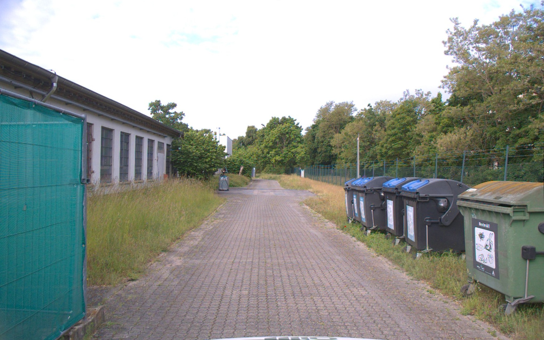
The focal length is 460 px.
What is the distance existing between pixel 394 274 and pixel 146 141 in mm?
20903

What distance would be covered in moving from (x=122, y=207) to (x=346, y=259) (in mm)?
4799

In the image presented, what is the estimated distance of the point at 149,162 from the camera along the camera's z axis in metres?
26.8

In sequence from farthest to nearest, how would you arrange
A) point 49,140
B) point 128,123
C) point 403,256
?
point 128,123, point 403,256, point 49,140

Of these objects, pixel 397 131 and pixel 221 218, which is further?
pixel 397 131

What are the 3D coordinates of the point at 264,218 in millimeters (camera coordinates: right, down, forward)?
(-429, 1805, 16865)

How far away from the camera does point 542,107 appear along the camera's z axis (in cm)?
3626

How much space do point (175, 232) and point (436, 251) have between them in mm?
5949

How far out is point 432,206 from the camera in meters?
7.92

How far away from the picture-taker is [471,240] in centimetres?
565

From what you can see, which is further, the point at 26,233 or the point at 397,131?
the point at 397,131

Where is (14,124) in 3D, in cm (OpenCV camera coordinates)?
(-174, -27, 303)

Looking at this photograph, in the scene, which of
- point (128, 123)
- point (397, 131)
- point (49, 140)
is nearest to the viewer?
point (49, 140)

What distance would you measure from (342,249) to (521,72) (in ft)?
96.8

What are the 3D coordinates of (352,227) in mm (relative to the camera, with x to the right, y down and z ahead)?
(2122, 1605, 12731)

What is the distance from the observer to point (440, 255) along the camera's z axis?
777cm

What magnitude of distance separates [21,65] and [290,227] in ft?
27.4

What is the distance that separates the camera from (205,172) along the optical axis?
31.9 m

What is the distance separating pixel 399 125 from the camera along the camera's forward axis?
6143 cm

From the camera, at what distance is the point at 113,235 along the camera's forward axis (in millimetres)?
8301

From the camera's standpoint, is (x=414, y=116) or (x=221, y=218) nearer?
(x=221, y=218)

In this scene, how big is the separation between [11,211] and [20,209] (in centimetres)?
11

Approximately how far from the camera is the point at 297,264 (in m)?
7.79
